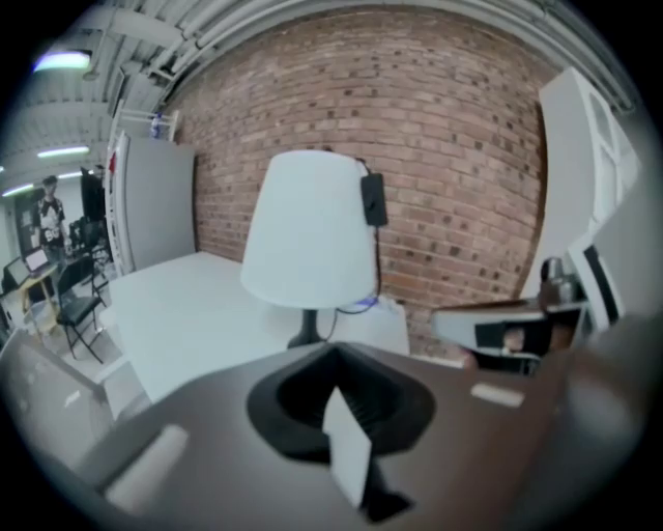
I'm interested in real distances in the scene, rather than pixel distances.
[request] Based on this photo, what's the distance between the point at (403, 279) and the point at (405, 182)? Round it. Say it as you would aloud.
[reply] sixteen inches
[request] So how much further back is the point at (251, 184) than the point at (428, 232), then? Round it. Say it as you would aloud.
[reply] seven inches
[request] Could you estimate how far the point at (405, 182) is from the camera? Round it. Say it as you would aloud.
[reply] twenty-one inches
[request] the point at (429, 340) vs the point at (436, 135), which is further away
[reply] the point at (429, 340)
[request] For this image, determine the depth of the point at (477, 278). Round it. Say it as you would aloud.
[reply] twenty-one inches
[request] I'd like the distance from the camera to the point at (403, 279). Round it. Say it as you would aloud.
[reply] twenty-six inches
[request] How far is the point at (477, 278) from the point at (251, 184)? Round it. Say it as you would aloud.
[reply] forty-eight inches
